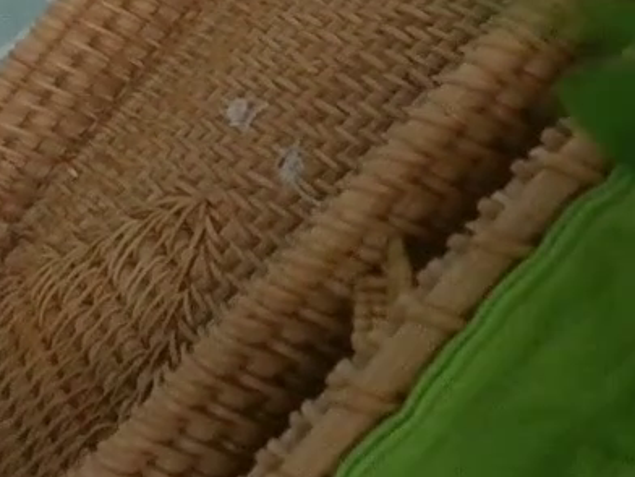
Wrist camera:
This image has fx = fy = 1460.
Need the closer of the spot at pixel <216, 156> and the spot at pixel <488, 427> to the camera.

the spot at pixel <488, 427>

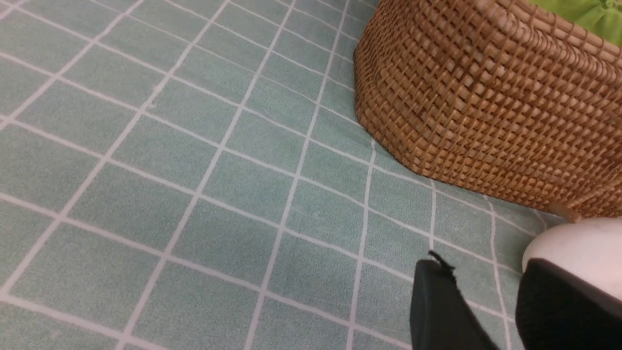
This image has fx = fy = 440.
Need the closer of the spot at pixel <83, 219> and the spot at pixel <574, 69> to the camera.

the spot at pixel <83, 219>

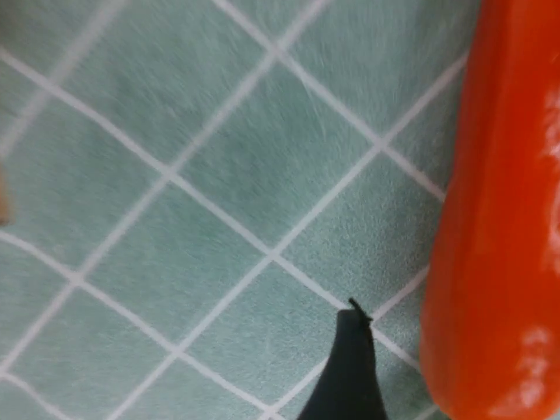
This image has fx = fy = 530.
Need the closer of the spot at pixel <332, 311> and the spot at pixel <547, 324> to the camera.

the spot at pixel <547, 324>

